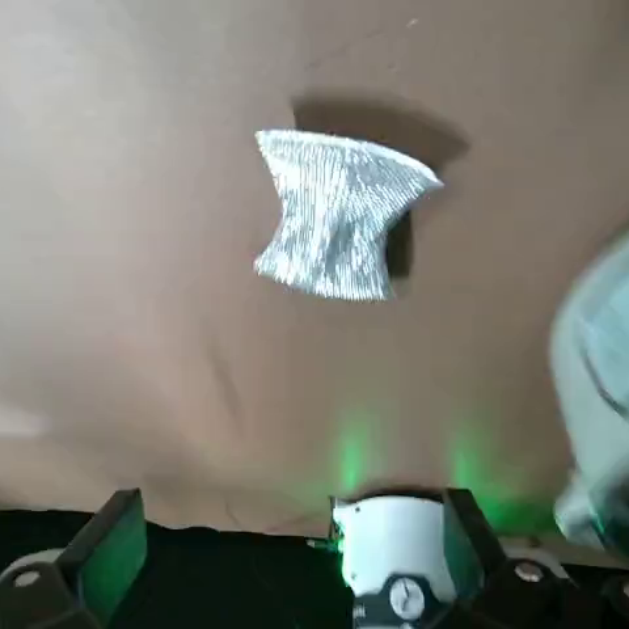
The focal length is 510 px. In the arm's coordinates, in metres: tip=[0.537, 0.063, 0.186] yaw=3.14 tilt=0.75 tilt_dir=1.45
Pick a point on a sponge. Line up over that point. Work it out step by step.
Sponge: pixel (338, 218)
Where the gripper would land: (344, 188)
Offset right in the picture ≈ -0.003 m
Offset up in the picture ≈ -0.021 m
Picture right, in the arm's axes = (cos(yaw), sin(yaw)) = (cos(3.14), sin(3.14)) = (-1.000, 0.002)
Picture up, in the arm's axes = (-sin(yaw), cos(yaw)) = (-0.002, -1.000)
Move = offset right * picture right + offset up * picture up = -0.003 * (-1.000, 0.002) + (-0.021) * (-0.002, -1.000) = (0.003, 0.021) m
Target = tip + move = (0.537, 0.063) + (0.003, 0.021) = (0.540, 0.084) m
Distance to move = sqrt(0.003^2 + 0.021^2) = 0.021 m
Already lined up (within 0.02 m)? 0.021 >= 0.02, so no
